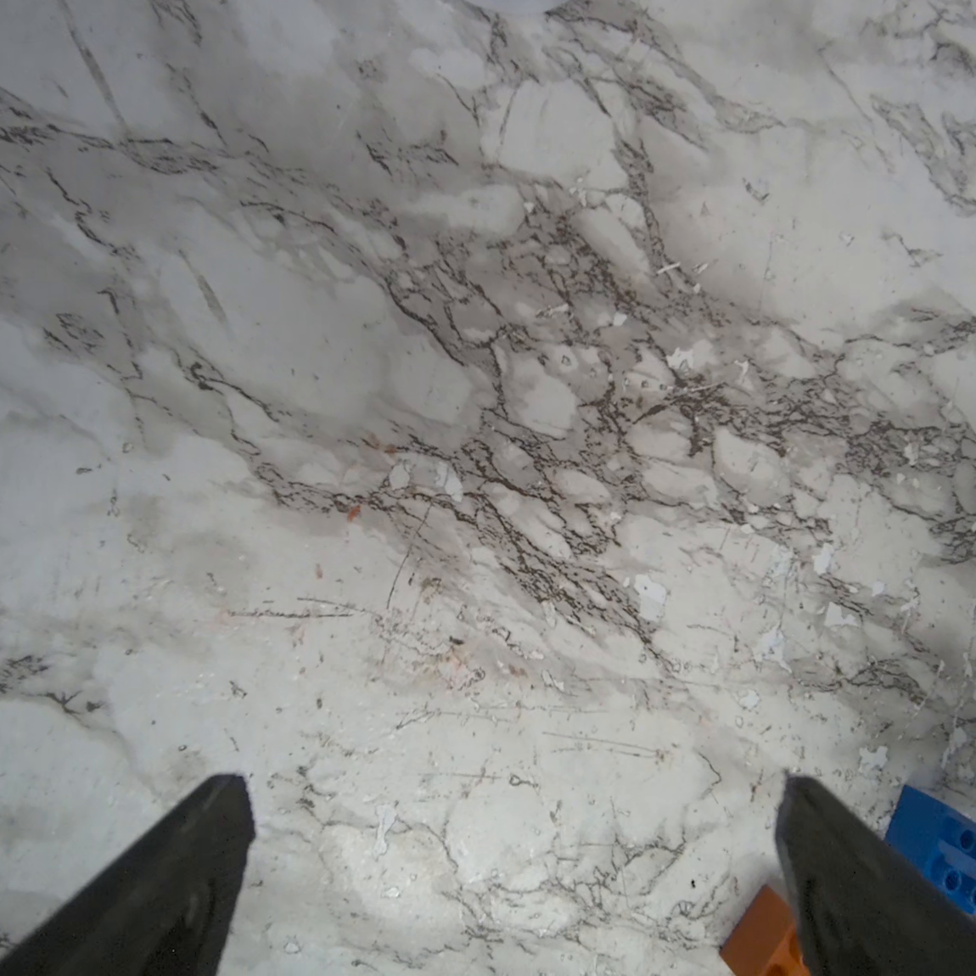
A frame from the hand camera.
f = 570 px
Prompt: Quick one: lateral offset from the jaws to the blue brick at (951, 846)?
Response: 17.7 centimetres right

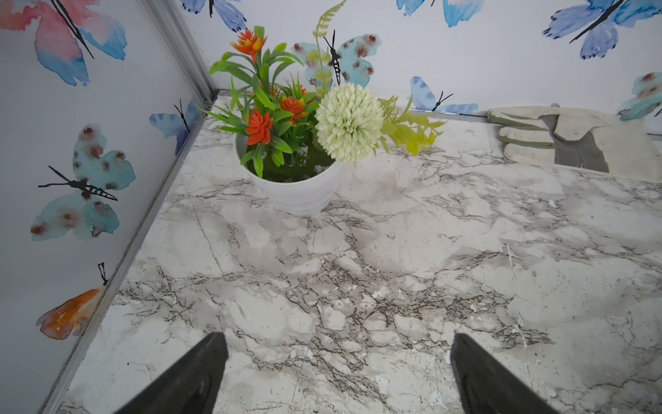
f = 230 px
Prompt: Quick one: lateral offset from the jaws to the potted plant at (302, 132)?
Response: 3.2 centimetres left

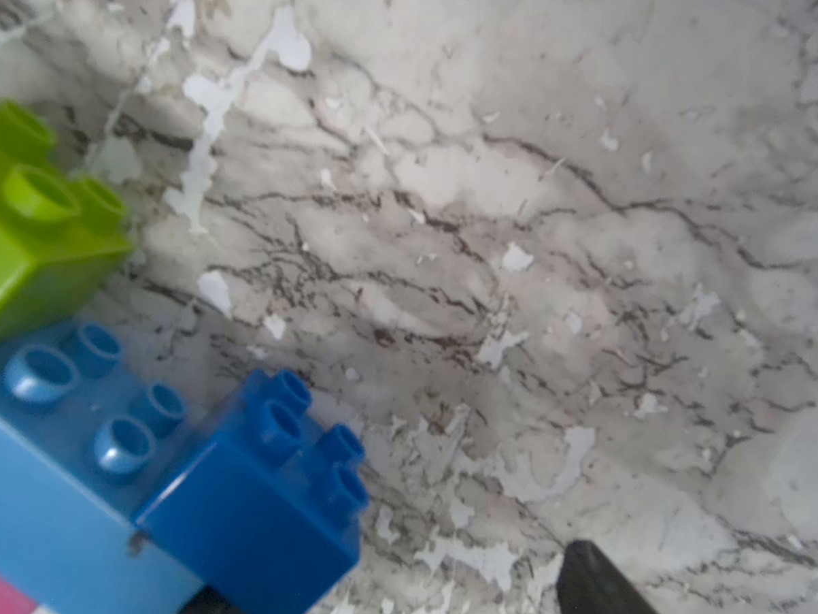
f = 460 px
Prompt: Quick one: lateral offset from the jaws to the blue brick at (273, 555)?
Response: 1.9 centimetres left

